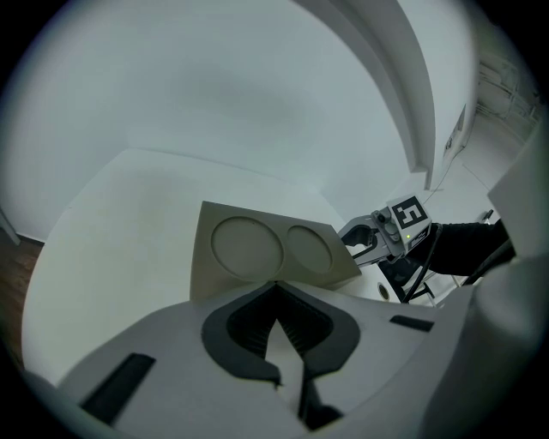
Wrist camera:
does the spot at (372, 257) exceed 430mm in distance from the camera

no

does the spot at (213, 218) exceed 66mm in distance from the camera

yes

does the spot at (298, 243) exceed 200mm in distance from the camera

no

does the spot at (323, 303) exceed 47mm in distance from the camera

yes

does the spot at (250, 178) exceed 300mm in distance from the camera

yes

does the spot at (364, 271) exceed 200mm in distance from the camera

yes

